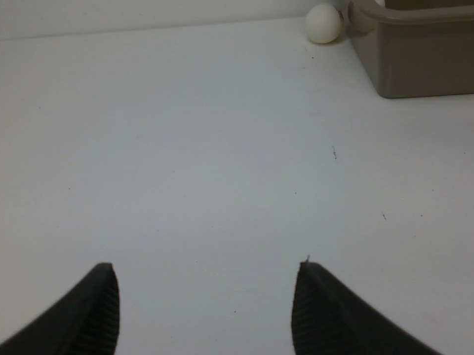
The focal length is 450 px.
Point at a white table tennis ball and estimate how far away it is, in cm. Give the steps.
Location: (325, 17)
Edge pixels: (305, 23), (343, 23)
Span in pixels = 343 − 305 = 38 px
Physical span ≈ 3.8 cm
Distance from the camera = focal length × physical span / span in pixels = 450 × 3.8 / 38 = 45.0 cm
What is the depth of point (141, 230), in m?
0.301
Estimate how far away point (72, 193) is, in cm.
33.2
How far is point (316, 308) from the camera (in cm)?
9.9
